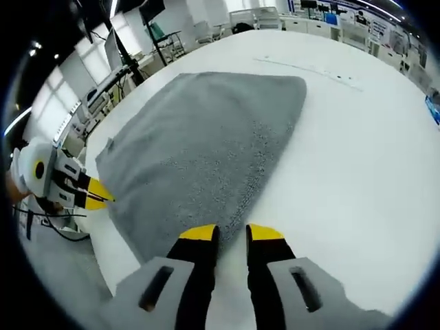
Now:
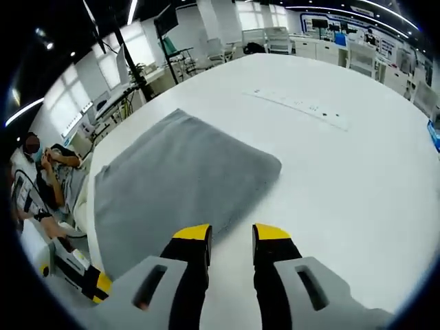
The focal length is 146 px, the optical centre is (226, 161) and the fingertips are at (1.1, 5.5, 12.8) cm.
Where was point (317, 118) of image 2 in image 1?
[333, 80]
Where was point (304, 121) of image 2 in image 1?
[321, 81]
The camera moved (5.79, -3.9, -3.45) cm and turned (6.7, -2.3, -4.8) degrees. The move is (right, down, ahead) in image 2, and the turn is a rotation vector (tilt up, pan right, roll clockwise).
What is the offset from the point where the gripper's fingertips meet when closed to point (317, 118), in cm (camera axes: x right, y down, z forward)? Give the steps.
Match in image 1: (333, 80)
Lens distortion: too large to triangulate
Depth by eye ≈ 24.7 cm
Right of the camera ≈ 18.8 cm
Down from the camera ≈ -8.8 cm
From the fingertips = (right, down, depth) − fingertips = (18.8, -8.8, 24.7) − (1.1, 5.5, 12.8) = (17.7, -14.3, 11.9) cm
Between the fingers? no
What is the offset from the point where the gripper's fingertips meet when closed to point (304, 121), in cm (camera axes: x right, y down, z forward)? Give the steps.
Match in image 1: (321, 81)
Lens distortion: too large to triangulate
Depth by eye ≈ 25.0 cm
Right of the camera ≈ 15.3 cm
Down from the camera ≈ -7.9 cm
From the fingertips = (right, down, depth) − fingertips = (15.3, -7.9, 25.0) − (1.1, 5.5, 12.8) = (14.2, -13.4, 12.2) cm
Between the fingers? no
